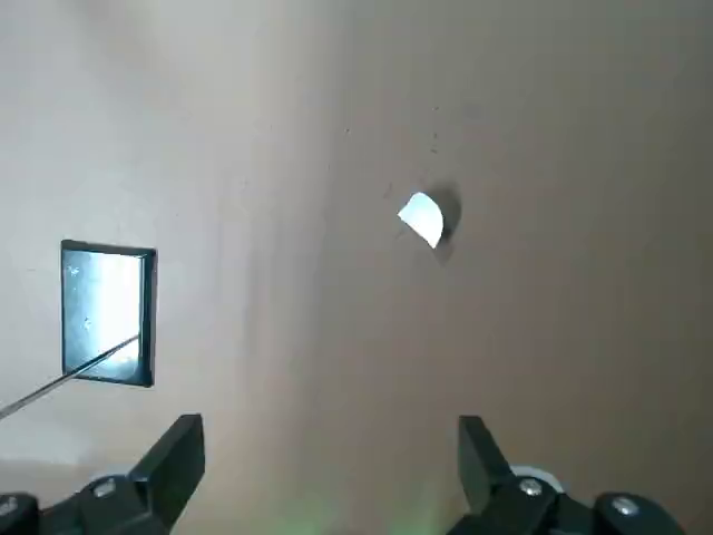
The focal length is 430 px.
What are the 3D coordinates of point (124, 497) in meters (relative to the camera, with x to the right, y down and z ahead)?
(-0.050, 0.049, 0.092)

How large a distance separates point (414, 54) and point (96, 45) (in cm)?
42.4

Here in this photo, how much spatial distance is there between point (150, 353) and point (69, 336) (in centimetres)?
11.6

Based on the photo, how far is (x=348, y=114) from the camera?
1.898 ft

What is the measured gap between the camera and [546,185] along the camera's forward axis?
588 mm

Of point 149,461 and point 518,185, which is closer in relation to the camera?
point 149,461

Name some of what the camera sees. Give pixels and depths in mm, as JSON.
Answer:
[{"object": "filter paper", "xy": [422, 217], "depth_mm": 583}]

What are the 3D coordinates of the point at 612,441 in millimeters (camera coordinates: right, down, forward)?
(385, 262, 649)

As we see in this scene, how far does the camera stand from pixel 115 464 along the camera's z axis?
672mm

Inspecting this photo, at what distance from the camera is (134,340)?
0.623 metres

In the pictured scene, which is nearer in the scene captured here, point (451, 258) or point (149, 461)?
point (149, 461)

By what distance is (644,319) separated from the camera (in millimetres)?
616

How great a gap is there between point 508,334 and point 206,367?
1.469 feet

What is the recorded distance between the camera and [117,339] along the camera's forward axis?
2.040ft

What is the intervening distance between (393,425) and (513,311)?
24.6cm

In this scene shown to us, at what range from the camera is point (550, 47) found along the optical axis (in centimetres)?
55.7

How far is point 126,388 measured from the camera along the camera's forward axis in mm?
650
